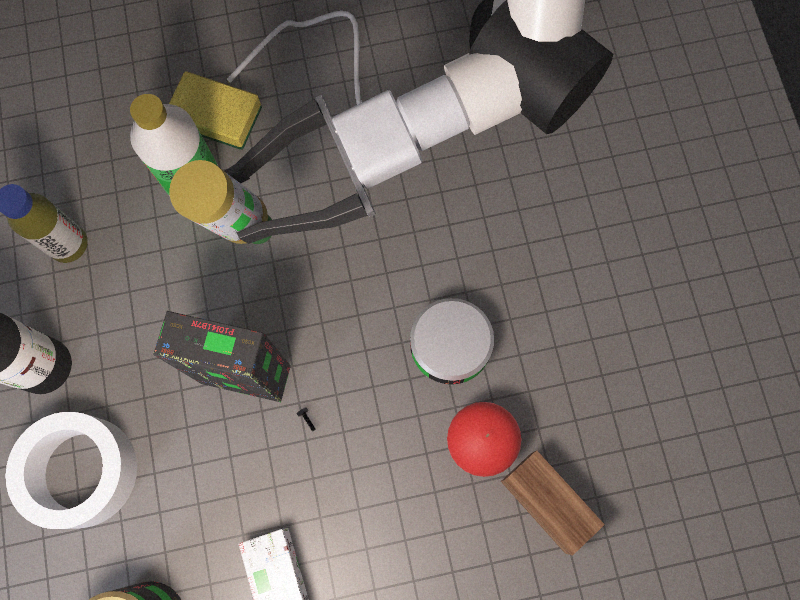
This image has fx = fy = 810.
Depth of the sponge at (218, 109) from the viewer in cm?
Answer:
89.4 centimetres
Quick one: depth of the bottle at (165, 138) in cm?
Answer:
76.6 centimetres
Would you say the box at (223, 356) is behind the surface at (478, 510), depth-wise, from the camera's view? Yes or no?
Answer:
no
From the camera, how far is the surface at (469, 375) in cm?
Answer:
81.2 centimetres
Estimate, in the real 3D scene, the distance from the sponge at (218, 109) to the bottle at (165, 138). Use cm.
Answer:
14.2 centimetres
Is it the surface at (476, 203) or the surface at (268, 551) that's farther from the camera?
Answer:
the surface at (476, 203)
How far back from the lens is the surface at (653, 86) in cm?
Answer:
92.5 centimetres
